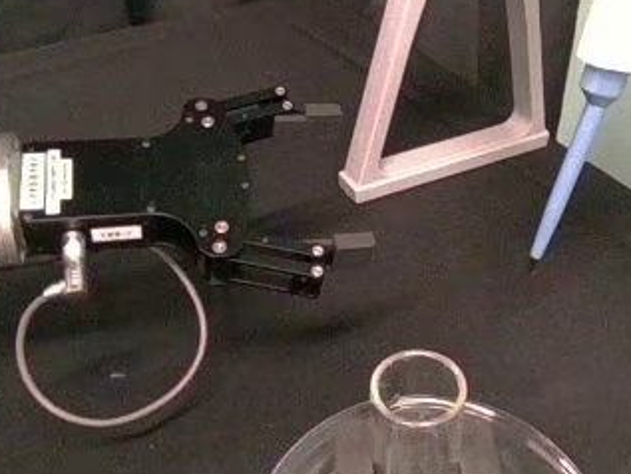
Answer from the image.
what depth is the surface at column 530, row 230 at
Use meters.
0.501
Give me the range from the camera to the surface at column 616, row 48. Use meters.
0.309
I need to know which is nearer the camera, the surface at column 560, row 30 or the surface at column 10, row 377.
surface at column 10, row 377
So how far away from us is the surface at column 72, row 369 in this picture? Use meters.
0.413
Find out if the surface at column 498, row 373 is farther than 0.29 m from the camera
Yes
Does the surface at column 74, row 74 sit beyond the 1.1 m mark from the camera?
No
